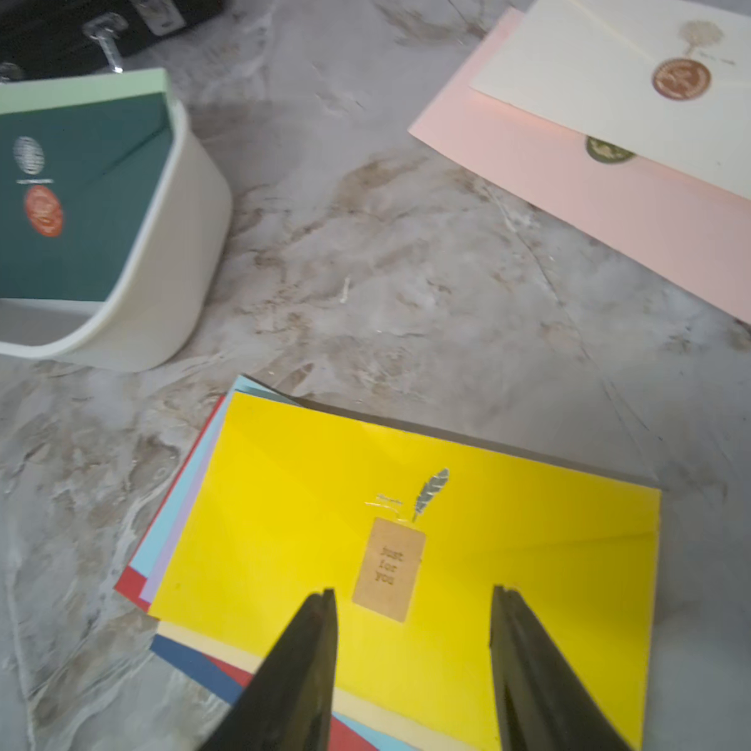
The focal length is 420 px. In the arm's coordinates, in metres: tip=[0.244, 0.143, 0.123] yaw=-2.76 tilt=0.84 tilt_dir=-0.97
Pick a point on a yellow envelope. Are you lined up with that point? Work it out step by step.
Yellow envelope: pixel (472, 520)
Going straight down, the gripper lands at: (470, 575)
Gap right in the picture ≈ 0.002 m
Gap up in the picture ≈ 0.022 m
Picture right, in the arm's axes = (cos(yaw), sin(yaw)) = (cos(-2.76), sin(-2.76)) = (-0.928, -0.372)
Picture up, in the arm's axes = (-sin(yaw), cos(yaw)) = (0.372, -0.928)
Move = gap right × picture right + gap up × picture up = 0.002 × (-0.928, -0.372) + 0.022 × (0.372, -0.928) = (0.006, -0.021) m
Goal = tip + move = (0.244, 0.143) + (0.006, -0.021) = (0.250, 0.122) m
Length of the move = √(0.006² + (-0.021)²) = 0.022 m
Lined up (within 0.02 m)? 0.022 ≥ 0.02, so no
